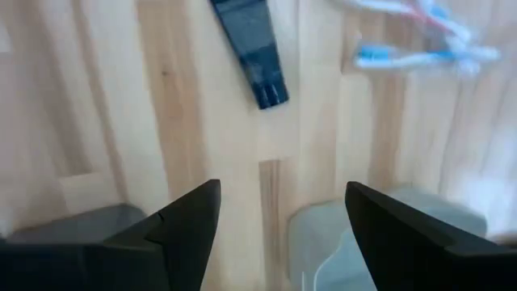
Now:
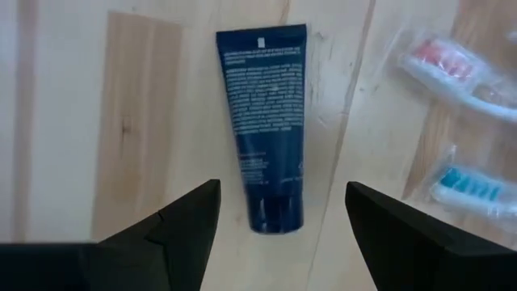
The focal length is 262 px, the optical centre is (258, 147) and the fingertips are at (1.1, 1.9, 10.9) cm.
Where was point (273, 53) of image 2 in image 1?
out of view
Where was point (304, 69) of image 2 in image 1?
[266, 3]
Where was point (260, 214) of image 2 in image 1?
[264, 97]
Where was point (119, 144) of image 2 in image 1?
[162, 84]
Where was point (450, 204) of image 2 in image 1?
[367, 70]
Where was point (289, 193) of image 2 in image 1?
[277, 80]
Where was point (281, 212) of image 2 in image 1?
[275, 91]
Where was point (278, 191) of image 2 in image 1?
[270, 81]
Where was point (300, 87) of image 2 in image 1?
[267, 15]
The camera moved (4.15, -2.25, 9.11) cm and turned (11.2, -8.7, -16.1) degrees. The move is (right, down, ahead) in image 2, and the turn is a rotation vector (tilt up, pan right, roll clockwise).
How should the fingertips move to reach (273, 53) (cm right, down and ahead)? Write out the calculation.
In image 1: out of view, so can't triangulate
Estimated depth ~ 12.3 cm
Right of the camera = (x - centre x) * depth / focal length = (273 - 258) * 12.3 / 262 = 0.7 cm
Down from the camera = (y - centre y) * depth / focal length = (53 - 147) * 12.3 / 262 = -4.4 cm
From the fingertips = (right, down, depth) - fingertips = (0.7, -4.4, 12.3) - (1.1, 1.9, 10.9) = (-0.4, -6.3, 1.4) cm
If I closed now, would that point be between the fingertips? no
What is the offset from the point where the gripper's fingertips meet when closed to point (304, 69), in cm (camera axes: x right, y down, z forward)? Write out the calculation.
In image 1: (266, 3)
Lens distortion: small
Corrected for the turn = (266, 3) rotated by (-11.2, 8.7, 16.1) degrees = (335, 73)
Parallax in x = 335 - 304 = 31 px
Pixels from centre = 335 - 258 = 77 px
Depth = (focal length * move right - pixels from centre * move ahead) / parallax = (262 * 4.15 - 77 * 9.11) / 31 = (1087.3 - 701.47) / 31 = 385.83 / 31 = 12.4 cm
Right of the camera = (x - centre x) * depth / focal length = (304 - 258) * 12.4 / 262 = 2.2 cm
Down from the camera = (y - centre y) * depth / focal length = (69 - 147) * 12.4 / 262 = -3.7 cm
From the fingertips = (right, down, depth) - fingertips = (2.2, -3.7, 12.4) - (1.1, 1.9, 10.9) = (1.1, -5.6, 1.5) cm
If I closed now, would that point be between the fingertips? no
